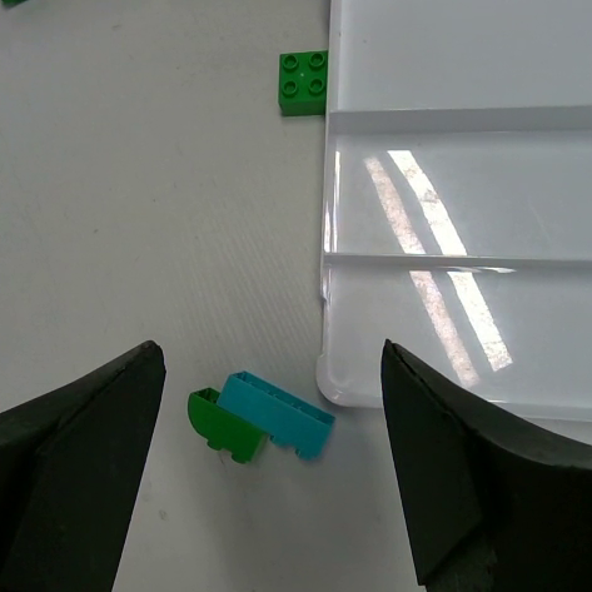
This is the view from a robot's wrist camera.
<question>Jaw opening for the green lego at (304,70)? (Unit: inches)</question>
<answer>1.1</answer>
